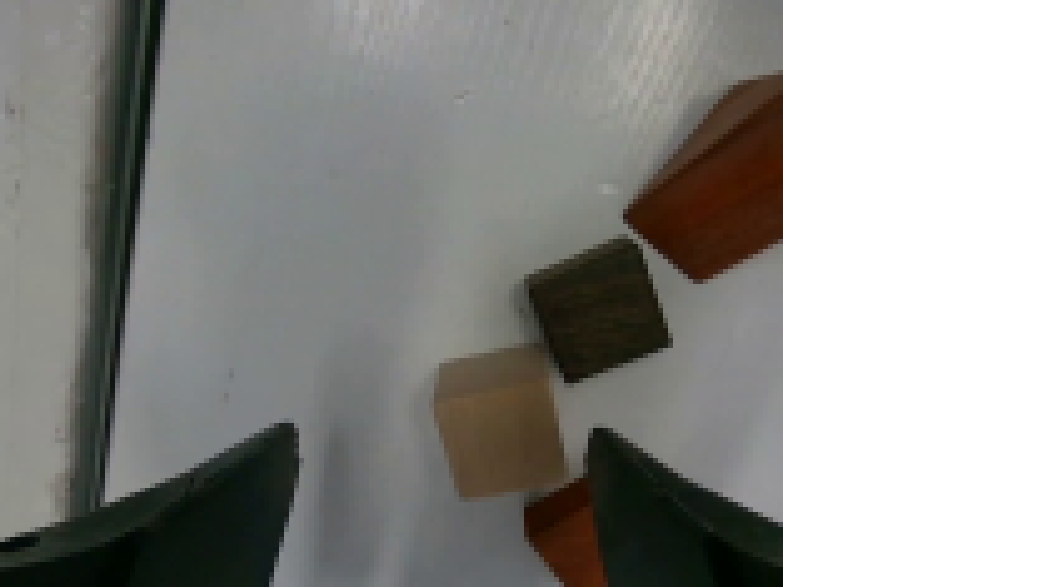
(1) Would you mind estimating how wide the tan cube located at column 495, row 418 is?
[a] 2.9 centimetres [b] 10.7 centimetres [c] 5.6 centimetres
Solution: a
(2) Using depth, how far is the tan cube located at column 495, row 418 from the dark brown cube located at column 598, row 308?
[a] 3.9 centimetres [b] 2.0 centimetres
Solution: a
